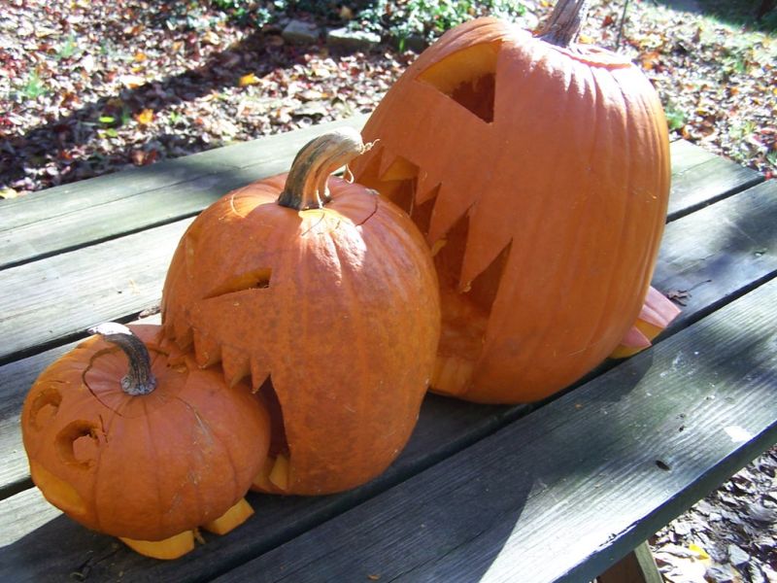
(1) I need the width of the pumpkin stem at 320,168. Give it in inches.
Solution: Something like 1.3 in.
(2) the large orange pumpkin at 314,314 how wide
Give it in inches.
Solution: Somewhere near 10.5 in.
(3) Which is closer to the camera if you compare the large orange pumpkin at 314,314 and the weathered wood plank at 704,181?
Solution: The large orange pumpkin is closest.
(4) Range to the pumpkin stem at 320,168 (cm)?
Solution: Maybe 97.6 cm.
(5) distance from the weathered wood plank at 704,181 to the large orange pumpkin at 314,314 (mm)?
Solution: They're about 873 mm apart.
